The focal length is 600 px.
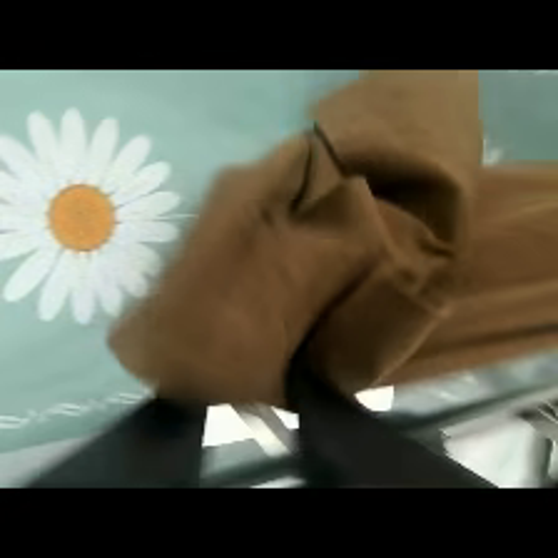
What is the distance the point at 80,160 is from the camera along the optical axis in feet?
1.08

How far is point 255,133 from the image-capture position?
0.38m

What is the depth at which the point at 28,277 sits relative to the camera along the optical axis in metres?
0.33

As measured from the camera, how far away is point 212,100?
14.31 inches

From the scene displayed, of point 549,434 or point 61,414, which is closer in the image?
point 61,414

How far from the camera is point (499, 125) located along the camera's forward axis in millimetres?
492

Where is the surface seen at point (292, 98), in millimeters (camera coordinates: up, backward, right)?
(124, -389, 21)

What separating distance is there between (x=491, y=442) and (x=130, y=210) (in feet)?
1.36

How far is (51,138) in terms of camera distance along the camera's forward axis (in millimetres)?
321

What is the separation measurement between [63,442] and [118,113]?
19.5cm

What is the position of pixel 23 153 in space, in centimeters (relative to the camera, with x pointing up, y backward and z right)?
(7.1, -31.5, -12.5)

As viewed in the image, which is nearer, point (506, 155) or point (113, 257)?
point (113, 257)

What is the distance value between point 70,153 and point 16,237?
5.5 cm

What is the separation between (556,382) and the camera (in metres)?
0.60

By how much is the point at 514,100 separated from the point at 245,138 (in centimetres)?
25.9

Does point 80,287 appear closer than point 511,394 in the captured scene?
Yes

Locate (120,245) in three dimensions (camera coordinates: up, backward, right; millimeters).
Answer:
(25, -350, -81)

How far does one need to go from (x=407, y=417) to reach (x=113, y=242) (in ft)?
0.97

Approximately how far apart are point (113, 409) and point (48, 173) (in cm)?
14.5

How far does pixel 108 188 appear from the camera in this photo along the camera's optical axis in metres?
0.34

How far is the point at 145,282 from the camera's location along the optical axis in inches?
14.22
